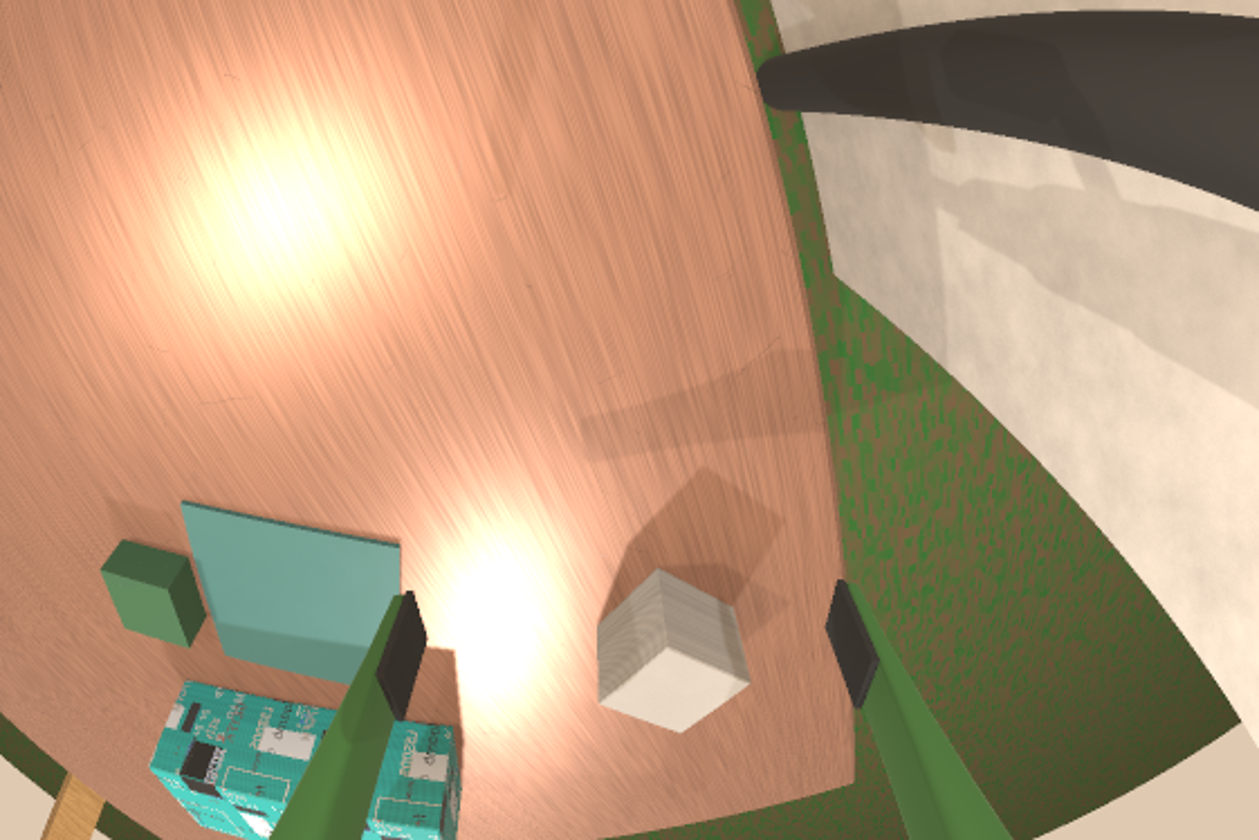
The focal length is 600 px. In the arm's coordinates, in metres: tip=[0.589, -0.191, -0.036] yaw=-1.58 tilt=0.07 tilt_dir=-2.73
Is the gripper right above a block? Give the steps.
Block: at (669, 654)
Going straight down, the gripper lands at: (615, 447)
Gap right in the image ≈ 0.012 m
Gap up in the image ≈ -0.049 m
Image right, in the arm's axes = (cos(yaw), sin(yaw)) = (cos(-1.58), sin(-1.58)) = (-0.009, -1.000)
Image up, in the arm's axes = (-sin(yaw), cos(yaw)) = (1.000, -0.009)
Move = gap right × image right + gap up × image up = 0.012 × (-0.009, -1.000) + (-0.049) × (1.000, -0.009) = (-0.049, -0.012) m
Target = tip + move = (0.589, -0.191) + (-0.049, -0.012) = (0.540, -0.203) m
Length of the move = √((-0.049)² + (-0.012)²) = 0.050 m
Lined up (within 0.02 m)? 0.050 ≥ 0.02, so no
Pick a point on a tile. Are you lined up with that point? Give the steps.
Tile: at (292, 589)
Going straight down, the gripper lands at: (615, 447)
Gap right in the image ≈ -0.118 m
Gap up in the image ≈ -0.049 m
Image right, in the arm's axes = (cos(yaw), sin(yaw)) = (cos(-1.58), sin(-1.58)) = (-0.009, -1.000)
Image up, in the arm's axes = (-sin(yaw), cos(yaw)) = (1.000, -0.009)
Move = gap right × image right + gap up × image up = -0.118 × (-0.009, -1.000) + (-0.049) × (1.000, -0.009) = (-0.048, 0.118) m
Target = tip + move = (0.589, -0.191) + (-0.048, 0.118) = (0.541, -0.073) m
Length of the move = √((-0.048)² + 0.118²) = 0.127 m
Lined up (within 0.02 m)? 0.127 ≥ 0.02, so no
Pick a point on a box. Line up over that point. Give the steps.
Box: at (265, 755)
Going straight down, the gripper lands at: (615, 447)
Gap right in the image ≈ -0.156 m
Gap up in the image ≈ -0.122 m
Image right, in the arm's axes = (cos(yaw), sin(yaw)) = (cos(-1.58), sin(-1.58)) = (-0.009, -1.000)
Image up, in the arm's axes = (-sin(yaw), cos(yaw)) = (1.000, -0.009)
Move = gap right × image right + gap up × image up = -0.156 × (-0.009, -1.000) + (-0.122) × (1.000, -0.009) = (-0.121, 0.157) m
Target = tip + move = (0.589, -0.191) + (-0.121, 0.157) = (0.468, -0.034) m
Length of the move = √((-0.121)² + 0.157²) = 0.198 m
Lined up already (within 0.02 m)? 0.198 ≥ 0.02, so no
